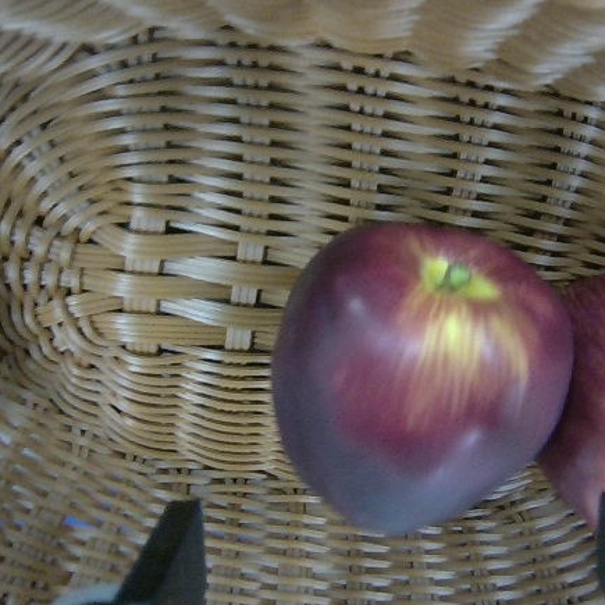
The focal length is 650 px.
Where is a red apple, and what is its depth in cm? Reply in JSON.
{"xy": [422, 358], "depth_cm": 15.6}
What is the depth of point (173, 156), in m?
0.20
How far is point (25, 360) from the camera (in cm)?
23.0
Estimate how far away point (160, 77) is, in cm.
18.8
